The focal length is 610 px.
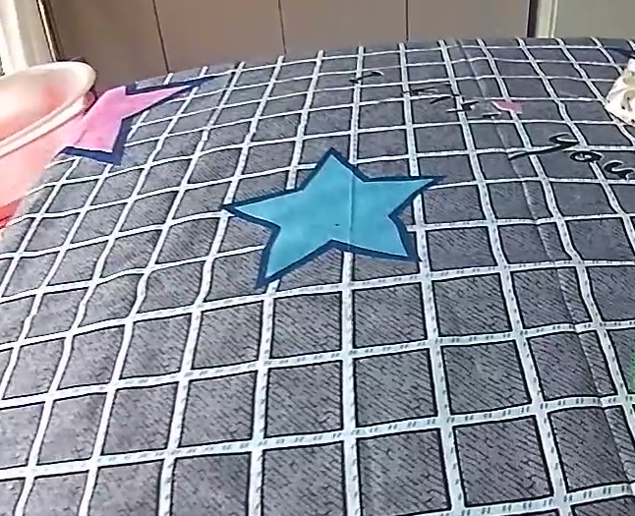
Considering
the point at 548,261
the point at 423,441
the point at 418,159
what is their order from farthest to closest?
the point at 418,159
the point at 548,261
the point at 423,441

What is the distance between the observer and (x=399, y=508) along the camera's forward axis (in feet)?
0.69

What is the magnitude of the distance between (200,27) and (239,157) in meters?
1.09

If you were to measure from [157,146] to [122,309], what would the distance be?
0.627 ft

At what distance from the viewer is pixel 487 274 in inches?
11.66

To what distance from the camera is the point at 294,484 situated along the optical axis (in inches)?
8.93

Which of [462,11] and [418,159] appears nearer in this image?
[418,159]

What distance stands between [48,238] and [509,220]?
313 mm

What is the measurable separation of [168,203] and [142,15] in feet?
3.74

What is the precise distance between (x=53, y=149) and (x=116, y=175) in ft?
1.93

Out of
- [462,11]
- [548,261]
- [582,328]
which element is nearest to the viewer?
[582,328]

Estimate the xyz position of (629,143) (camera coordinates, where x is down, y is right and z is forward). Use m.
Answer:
(-0.091, 0.213, 0.389)

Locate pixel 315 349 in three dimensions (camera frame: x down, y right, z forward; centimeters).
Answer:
(4.2, -0.1, 28.0)

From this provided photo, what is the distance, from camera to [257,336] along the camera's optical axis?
0.961 ft

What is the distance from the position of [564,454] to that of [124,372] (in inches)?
8.31

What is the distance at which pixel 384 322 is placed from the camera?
0.28 m

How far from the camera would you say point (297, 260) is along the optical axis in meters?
0.33

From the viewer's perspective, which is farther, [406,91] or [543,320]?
[406,91]

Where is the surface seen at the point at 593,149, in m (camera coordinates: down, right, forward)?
(-0.082, 0.184, 0.387)

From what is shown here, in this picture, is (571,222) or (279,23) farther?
(279,23)

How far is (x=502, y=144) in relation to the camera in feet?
1.32

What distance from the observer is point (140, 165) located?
461mm

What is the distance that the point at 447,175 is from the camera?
14.93 inches
